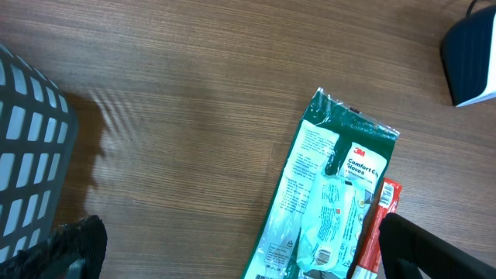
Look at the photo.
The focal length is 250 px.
Is the grey slatted basket at pixel <39, 119> less than 40 centimetres away from the gripper tips or not? Write 1 for yes and 0 for no.
1
Compute the distance from the fingertips to the package at pixel <343, 142>. Use cm. Answer in a sentence.
The gap from the gripper tips to the package at pixel <343, 142> is around 26.4 centimetres.
